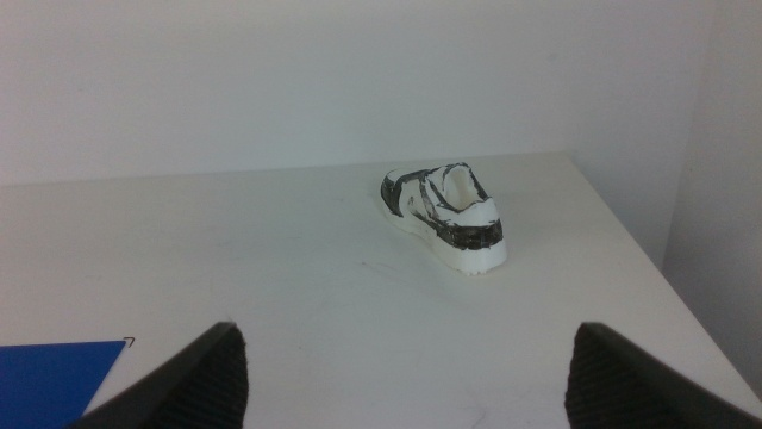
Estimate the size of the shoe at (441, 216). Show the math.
Actual size ≈ 8.4 cm
Endpoints: (433, 169), (451, 266)
Size in pixels = sqrt((451 - 433)^2 + (266 - 169)^2) = 99 px
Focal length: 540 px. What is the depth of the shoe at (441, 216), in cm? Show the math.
Distance = focal length * actual size / size in pixels = 540 * 8.4 / 99 = 45.8 cm
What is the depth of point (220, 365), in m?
0.100
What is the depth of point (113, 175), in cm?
65.3
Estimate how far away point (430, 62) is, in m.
0.601
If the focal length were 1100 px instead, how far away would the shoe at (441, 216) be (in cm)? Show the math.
Distance = focal length * actual size / size in pixels = 1100 * 8.4 / 99 = 93.3 cm
